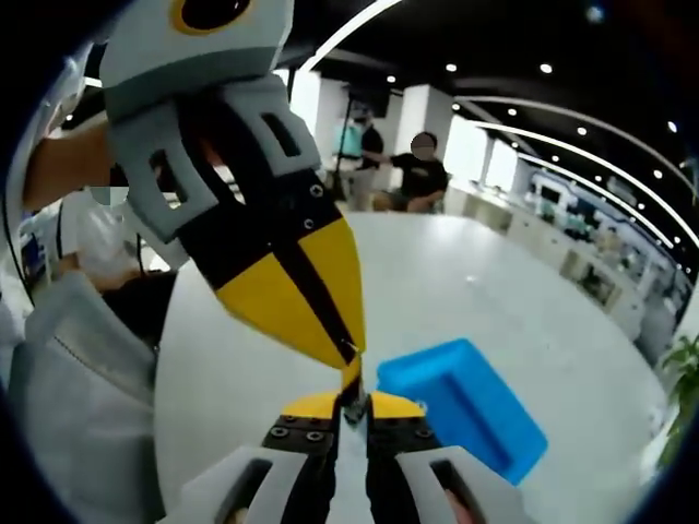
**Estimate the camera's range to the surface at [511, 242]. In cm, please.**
85.6

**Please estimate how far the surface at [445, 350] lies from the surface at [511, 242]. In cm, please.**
89.4

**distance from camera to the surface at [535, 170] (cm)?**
371.0

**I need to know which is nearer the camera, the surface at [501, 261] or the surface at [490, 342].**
surface at [490, 342]

